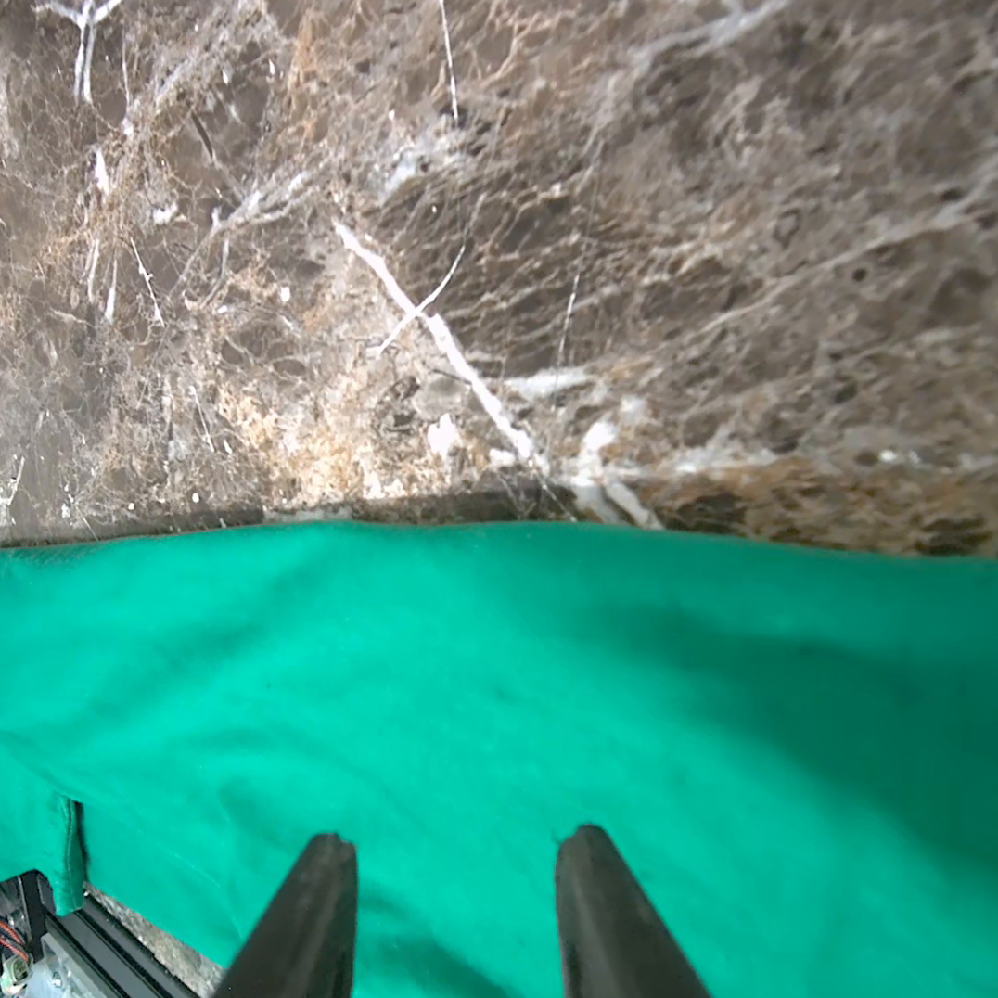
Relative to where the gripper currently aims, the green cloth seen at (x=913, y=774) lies 7.4 centimeters to the right and 0.6 centimeters up.
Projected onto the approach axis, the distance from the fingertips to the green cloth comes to 1.1 centimeters.
